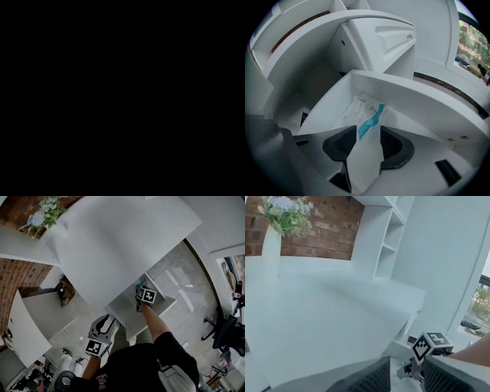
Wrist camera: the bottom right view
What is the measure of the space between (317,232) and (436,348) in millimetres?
837

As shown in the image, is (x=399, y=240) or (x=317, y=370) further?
(x=399, y=240)

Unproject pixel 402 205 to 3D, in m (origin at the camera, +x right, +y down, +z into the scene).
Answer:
(0.252, -0.783, 0.874)

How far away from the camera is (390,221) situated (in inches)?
36.02

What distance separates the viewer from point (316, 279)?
0.567 m

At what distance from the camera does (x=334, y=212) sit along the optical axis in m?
0.720

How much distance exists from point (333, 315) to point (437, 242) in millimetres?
1209

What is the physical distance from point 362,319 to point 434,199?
1.441 m

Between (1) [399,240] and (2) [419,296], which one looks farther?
(1) [399,240]

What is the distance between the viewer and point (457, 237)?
90.2 cm

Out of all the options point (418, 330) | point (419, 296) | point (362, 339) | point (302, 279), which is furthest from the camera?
point (418, 330)

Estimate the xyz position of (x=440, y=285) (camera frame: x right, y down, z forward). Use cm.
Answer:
(75.5, -9.6, 106.9)

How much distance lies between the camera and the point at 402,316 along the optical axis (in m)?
0.378

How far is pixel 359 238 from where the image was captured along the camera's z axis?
2.760 ft

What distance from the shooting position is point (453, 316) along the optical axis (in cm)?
103.7

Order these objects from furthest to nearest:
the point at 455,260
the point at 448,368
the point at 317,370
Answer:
the point at 455,260 → the point at 317,370 → the point at 448,368

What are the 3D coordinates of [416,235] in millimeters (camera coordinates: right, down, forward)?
(486, -635, 1114)

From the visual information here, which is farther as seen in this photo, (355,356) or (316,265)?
(316,265)

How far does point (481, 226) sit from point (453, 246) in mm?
396

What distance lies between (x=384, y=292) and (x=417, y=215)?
3.422 ft

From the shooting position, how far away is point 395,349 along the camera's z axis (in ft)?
1.361

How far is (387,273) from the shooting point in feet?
3.447

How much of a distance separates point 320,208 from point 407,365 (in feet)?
2.894
